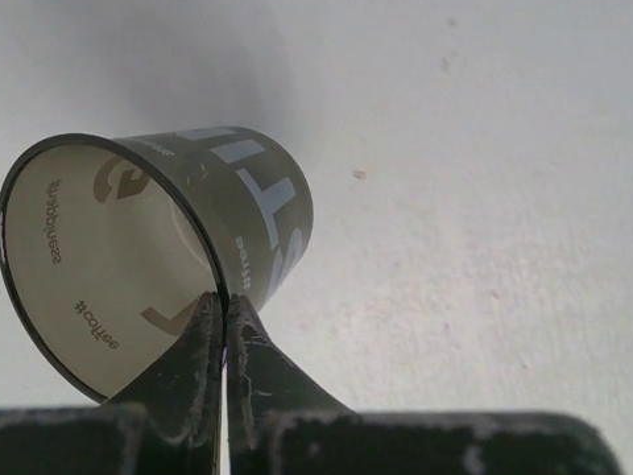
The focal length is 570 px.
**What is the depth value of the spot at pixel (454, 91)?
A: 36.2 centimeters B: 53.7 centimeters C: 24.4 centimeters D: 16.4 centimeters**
C

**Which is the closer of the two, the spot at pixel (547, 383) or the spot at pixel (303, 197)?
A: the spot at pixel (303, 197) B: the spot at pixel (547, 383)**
A

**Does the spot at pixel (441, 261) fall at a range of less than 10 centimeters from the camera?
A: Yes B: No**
B

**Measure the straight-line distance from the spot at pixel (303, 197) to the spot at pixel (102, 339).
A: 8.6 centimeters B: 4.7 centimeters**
A

